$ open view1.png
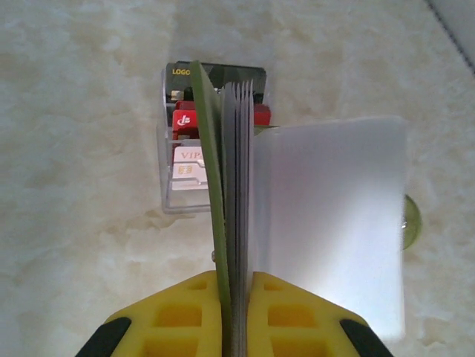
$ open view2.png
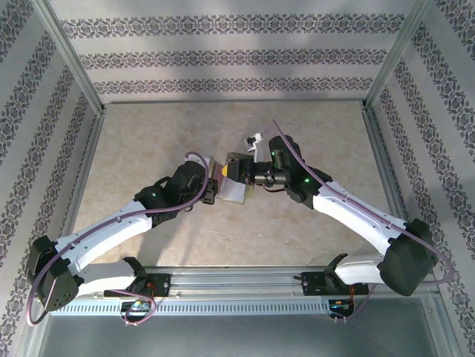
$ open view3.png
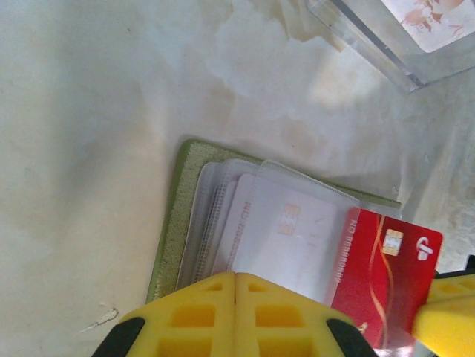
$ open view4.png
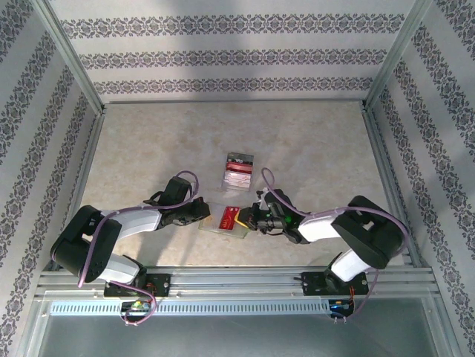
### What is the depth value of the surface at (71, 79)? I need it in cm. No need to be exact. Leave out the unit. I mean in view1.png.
30

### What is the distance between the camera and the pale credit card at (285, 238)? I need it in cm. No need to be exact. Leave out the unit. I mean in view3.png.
10

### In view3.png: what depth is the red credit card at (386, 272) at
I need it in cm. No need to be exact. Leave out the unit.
13

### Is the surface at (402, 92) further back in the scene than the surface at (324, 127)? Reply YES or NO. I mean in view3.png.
YES

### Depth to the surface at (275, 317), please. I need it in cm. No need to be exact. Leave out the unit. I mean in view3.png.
7

